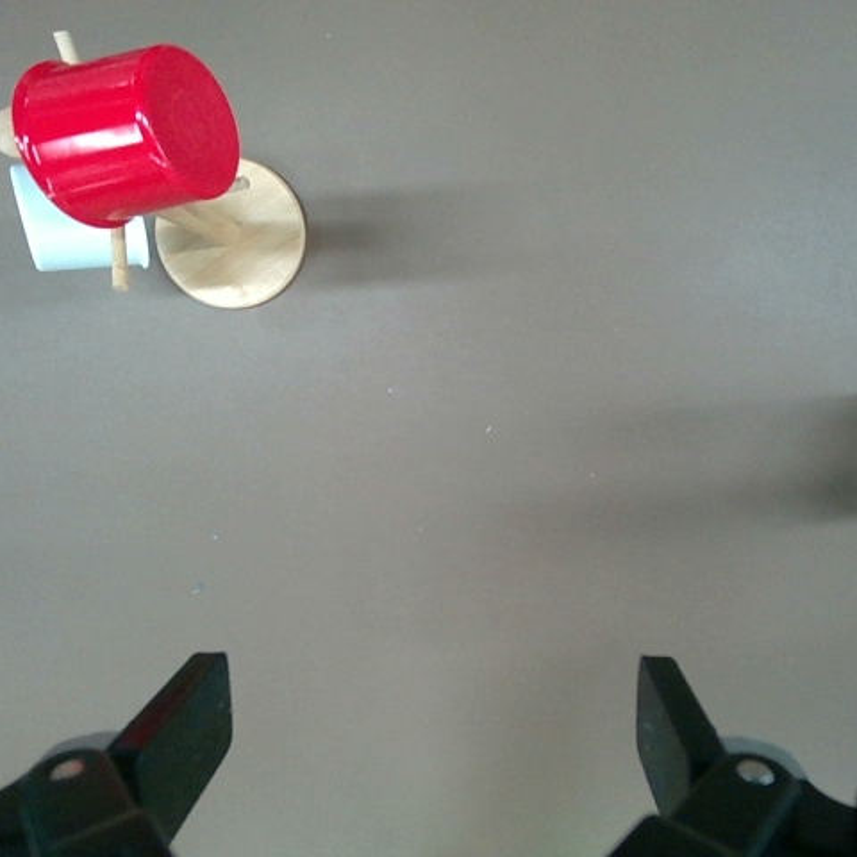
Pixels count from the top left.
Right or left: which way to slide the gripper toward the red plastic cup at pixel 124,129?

left

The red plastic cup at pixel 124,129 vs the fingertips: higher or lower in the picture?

higher

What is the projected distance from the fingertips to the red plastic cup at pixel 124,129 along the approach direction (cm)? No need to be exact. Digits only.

14

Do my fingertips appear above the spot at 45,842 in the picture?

yes

